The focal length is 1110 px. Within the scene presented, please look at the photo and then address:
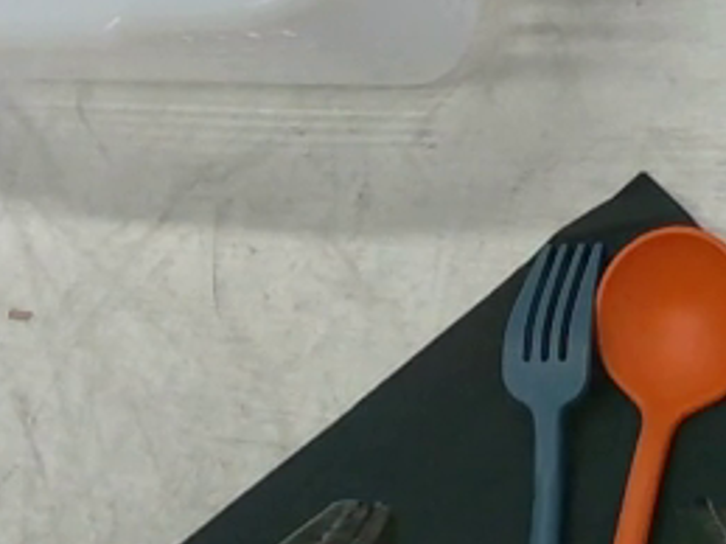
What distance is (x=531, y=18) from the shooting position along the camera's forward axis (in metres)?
0.327

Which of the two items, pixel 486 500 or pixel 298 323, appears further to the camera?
pixel 298 323

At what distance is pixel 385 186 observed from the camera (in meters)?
0.332

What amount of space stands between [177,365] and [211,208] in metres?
0.051

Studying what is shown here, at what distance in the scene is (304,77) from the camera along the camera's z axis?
0.328m

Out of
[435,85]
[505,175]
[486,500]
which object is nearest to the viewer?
[486,500]

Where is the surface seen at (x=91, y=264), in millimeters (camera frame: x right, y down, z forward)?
(-87, -2, 379)

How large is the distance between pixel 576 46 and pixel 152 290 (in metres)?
0.152

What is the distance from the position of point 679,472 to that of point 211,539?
13.6cm

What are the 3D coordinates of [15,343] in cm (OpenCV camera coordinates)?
(-11.3, 2.4, 38.5)

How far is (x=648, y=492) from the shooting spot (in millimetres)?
254

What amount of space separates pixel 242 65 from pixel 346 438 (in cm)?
10.8

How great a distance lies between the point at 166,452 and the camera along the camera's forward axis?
33.9cm

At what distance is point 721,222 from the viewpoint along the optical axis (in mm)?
276

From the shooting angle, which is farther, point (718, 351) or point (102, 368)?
point (102, 368)

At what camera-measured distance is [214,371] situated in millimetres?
340

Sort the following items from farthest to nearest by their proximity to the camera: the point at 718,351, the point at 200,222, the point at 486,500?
the point at 200,222 > the point at 486,500 > the point at 718,351

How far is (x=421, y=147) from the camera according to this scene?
0.330 m

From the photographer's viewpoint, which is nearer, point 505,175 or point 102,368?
point 505,175

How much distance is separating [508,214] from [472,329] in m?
0.034

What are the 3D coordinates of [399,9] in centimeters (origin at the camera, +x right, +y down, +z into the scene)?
(1.0, -6.3, 27.7)

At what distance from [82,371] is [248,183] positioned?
8.0cm

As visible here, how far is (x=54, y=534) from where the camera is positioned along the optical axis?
0.349 metres
